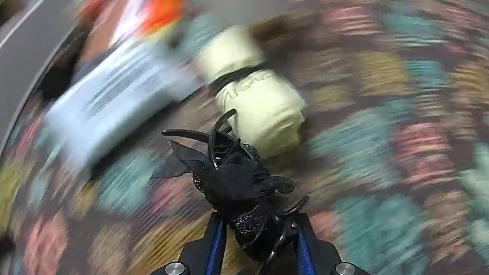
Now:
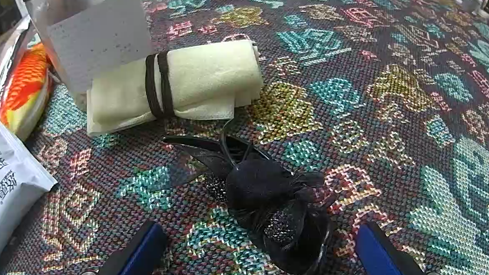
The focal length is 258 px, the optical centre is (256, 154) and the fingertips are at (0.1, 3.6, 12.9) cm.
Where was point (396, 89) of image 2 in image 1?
[470, 81]
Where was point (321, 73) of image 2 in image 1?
[415, 54]
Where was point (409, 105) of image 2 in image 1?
[475, 95]
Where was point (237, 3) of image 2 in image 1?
out of view
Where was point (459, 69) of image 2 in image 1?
out of view
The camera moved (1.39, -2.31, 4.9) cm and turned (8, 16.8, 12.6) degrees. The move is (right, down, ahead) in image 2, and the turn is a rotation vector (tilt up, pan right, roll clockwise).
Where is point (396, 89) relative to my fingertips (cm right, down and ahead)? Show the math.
In image 1: (470, 81)
Lens distortion: too large to triangulate
Depth by eye: about 16.1 cm
Right of the camera: about 10.0 cm
Down from the camera: about -4.6 cm
Offset = (right, down, depth) - fingertips = (10.0, -4.6, 16.1) - (0.1, 3.6, 12.9) = (9.9, -8.2, 3.2) cm
Between the fingers? no
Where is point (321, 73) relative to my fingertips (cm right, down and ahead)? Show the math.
In image 1: (415, 54)
Lens distortion: too large to triangulate
Depth by eye: about 17.8 cm
Right of the camera: about 4.8 cm
Down from the camera: about -5.9 cm
Offset = (right, down, depth) - fingertips = (4.8, -5.9, 17.8) - (0.1, 3.6, 12.9) = (4.7, -9.5, 4.9) cm
Between the fingers? no
